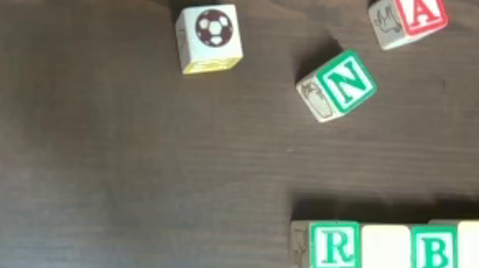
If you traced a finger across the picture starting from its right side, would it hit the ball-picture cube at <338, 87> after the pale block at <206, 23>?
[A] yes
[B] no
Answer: [B] no
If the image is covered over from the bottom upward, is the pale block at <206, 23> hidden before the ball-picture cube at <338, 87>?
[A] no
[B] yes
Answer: [A] no
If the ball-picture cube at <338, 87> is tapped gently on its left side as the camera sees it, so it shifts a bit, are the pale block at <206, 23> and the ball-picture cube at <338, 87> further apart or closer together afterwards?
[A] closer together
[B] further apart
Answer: [B] further apart
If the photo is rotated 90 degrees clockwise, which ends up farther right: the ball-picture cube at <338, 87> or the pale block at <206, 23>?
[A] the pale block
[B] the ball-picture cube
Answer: [A] the pale block
